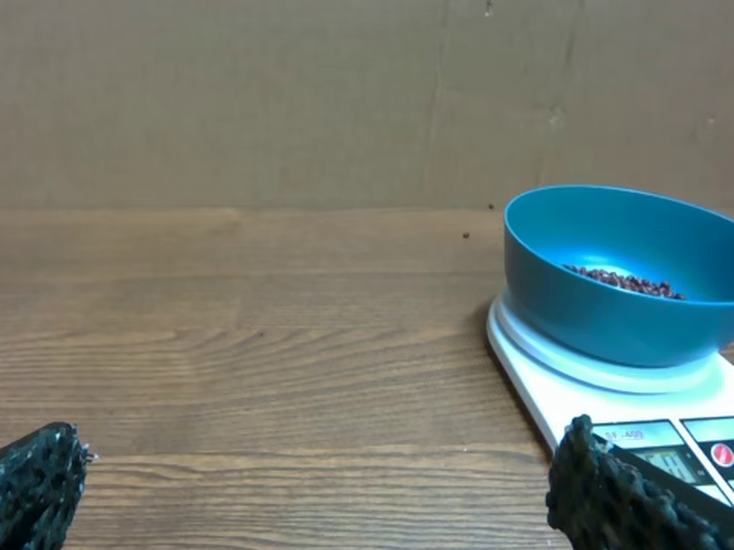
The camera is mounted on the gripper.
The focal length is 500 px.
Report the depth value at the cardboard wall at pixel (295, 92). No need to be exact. 54 centimeters
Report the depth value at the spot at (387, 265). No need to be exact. 50 centimeters
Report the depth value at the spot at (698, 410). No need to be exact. 32 centimeters
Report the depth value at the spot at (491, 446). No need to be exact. 31 centimeters
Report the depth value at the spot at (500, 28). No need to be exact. 54 centimeters
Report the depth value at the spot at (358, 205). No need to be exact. 62 centimeters
